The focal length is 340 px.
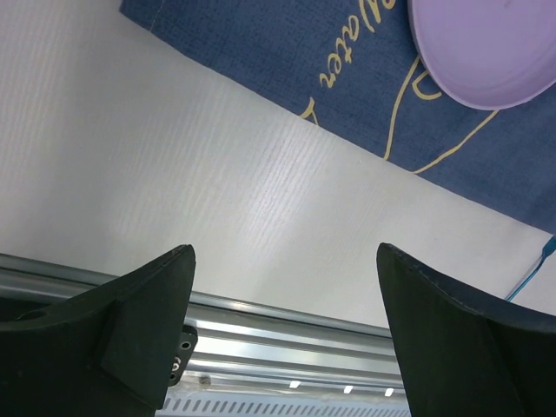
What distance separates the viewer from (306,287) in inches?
13.67

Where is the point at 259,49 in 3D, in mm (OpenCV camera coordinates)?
(-16, -112, 236)

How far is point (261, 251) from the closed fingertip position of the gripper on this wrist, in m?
0.17

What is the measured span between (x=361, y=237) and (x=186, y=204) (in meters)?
0.17

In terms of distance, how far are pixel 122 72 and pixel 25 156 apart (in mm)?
87

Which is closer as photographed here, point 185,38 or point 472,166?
point 185,38

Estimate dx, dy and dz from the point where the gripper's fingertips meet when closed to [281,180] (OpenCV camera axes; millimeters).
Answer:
(-2, -43, 138)

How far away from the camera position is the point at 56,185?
0.24 metres

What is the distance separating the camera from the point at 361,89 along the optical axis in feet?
0.89

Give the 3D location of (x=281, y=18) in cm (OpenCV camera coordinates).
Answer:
(0.0, -13.1, 23.2)

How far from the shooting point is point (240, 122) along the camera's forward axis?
25.6 centimetres

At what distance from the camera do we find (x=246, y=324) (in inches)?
13.48

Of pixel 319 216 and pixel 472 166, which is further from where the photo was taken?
pixel 472 166

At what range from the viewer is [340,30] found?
247 mm

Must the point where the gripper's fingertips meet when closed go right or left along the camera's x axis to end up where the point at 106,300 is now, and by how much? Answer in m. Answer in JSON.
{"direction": "left", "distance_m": 0.045}

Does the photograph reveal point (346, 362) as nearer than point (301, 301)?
No

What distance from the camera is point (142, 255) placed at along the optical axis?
0.917 ft

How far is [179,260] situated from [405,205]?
268 mm

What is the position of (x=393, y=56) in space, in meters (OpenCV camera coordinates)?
(0.088, -0.121, 0.267)

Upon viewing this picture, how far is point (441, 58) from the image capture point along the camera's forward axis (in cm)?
27.6

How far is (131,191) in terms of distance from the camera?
0.25m

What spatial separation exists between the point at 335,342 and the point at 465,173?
0.767 feet

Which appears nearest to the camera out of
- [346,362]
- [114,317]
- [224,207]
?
[114,317]

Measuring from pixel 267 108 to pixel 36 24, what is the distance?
149 mm

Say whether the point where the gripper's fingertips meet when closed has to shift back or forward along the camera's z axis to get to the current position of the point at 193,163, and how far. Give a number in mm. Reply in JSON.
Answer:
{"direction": "forward", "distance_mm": 110}

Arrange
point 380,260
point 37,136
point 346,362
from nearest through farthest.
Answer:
point 380,260 → point 37,136 → point 346,362

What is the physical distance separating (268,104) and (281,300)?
0.19 m
